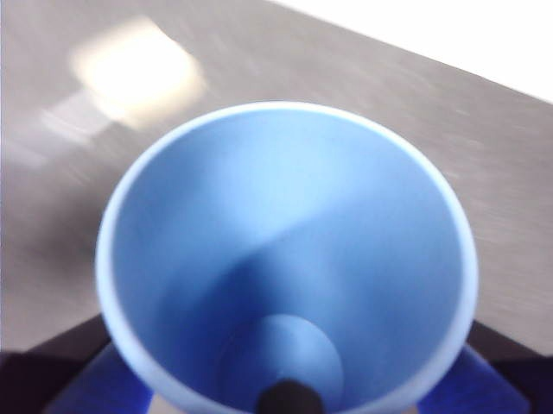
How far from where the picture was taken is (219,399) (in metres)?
0.135

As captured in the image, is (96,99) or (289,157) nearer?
(289,157)

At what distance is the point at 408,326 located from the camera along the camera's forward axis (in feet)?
0.294

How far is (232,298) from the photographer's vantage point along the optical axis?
0.136 metres

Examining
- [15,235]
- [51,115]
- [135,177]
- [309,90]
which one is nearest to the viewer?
[135,177]

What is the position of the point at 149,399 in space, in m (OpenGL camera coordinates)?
(-0.033, -0.048, -0.096)

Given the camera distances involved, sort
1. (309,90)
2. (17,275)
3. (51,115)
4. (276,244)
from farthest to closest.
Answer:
(309,90) > (51,115) > (17,275) > (276,244)

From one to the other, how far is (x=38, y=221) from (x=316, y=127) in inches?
15.35

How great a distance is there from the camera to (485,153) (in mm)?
547

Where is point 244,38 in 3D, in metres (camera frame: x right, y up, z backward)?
(-0.065, 0.282, -0.657)

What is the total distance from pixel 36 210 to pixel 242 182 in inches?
14.83

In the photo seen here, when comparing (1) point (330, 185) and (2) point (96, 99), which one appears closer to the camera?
(1) point (330, 185)

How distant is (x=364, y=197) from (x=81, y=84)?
54.2 cm

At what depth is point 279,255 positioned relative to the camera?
13.2cm

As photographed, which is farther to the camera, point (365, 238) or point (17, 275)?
point (17, 275)

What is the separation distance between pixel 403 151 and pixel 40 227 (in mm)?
405

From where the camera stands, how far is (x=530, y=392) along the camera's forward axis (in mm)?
64

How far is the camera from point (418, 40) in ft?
2.211

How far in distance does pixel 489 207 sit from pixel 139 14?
0.618 meters

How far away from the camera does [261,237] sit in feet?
0.415

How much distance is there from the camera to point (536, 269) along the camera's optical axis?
1.426 feet

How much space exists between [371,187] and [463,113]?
576 mm

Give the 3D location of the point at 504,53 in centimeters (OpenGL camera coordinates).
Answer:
(35.2, 24.3, -62.3)
